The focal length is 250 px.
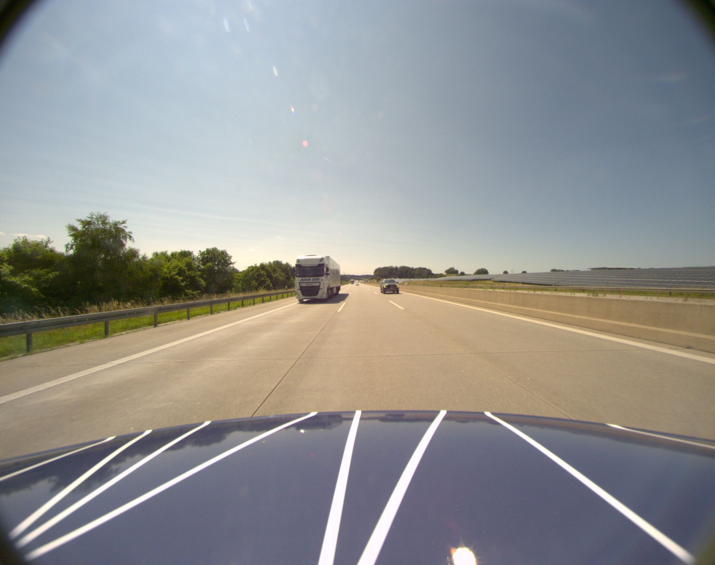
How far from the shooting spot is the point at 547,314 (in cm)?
883

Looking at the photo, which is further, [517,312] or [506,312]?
[506,312]

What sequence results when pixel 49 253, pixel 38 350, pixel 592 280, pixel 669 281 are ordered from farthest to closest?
pixel 592 280, pixel 669 281, pixel 49 253, pixel 38 350

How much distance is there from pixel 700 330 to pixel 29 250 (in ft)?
137

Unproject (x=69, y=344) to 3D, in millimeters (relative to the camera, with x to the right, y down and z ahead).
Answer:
(-9085, 1853, 7871)

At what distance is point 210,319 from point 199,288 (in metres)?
37.8

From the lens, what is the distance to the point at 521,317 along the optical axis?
10065 millimetres

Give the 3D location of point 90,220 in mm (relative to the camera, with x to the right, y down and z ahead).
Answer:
(-27779, -6741, 25973)

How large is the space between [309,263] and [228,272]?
3765 centimetres

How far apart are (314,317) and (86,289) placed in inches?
1101

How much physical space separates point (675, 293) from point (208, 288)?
61907 mm

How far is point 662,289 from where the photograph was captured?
2167 centimetres

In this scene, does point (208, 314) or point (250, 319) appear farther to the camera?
point (208, 314)

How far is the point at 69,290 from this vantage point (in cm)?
2480

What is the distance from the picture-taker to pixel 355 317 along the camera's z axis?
37.6ft

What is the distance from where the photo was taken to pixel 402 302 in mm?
18431

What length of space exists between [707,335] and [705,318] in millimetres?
330

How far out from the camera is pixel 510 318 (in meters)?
10.1

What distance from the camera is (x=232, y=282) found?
5483 centimetres

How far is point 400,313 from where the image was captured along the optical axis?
41.7ft

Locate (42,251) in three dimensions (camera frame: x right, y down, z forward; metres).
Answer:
(-30.40, -3.28, 24.08)

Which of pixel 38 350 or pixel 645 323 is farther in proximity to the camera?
pixel 38 350

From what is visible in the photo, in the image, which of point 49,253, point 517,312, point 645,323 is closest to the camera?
point 645,323
